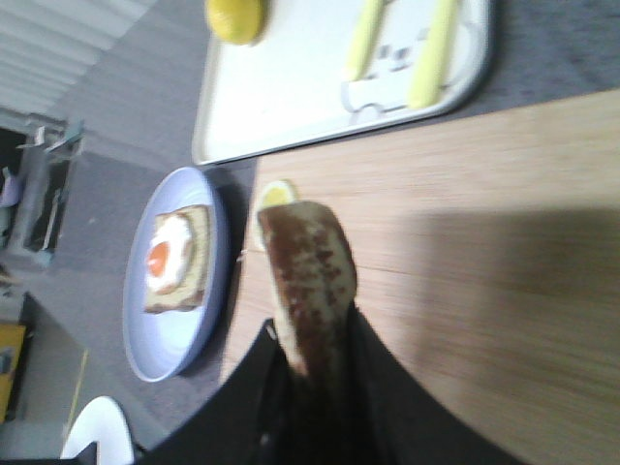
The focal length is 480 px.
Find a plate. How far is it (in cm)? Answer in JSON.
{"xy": [165, 341], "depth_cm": 51.3}
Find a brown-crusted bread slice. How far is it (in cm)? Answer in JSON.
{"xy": [186, 295], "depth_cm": 45.1}
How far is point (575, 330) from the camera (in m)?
0.188
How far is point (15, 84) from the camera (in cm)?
140.1
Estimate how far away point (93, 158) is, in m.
0.979
